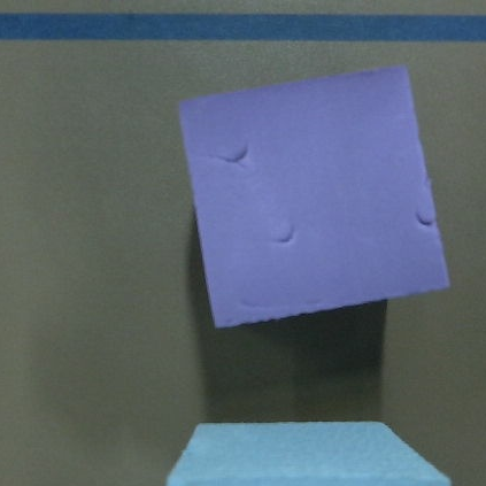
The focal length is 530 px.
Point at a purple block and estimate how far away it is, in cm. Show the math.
Pixel: (315, 206)
Opposite edges: (196, 214), (427, 176)
Size in pixels = sqrt((427 - 196)^2 + (214 - 176)^2) = 234 px
True size: about 6.0 cm
Depth = focal length * true size / size in pixels = 530 * 6.0 / 234 = 13.6 cm
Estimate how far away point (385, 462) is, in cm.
11.9
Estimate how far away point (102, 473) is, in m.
0.193
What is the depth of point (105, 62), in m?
0.199
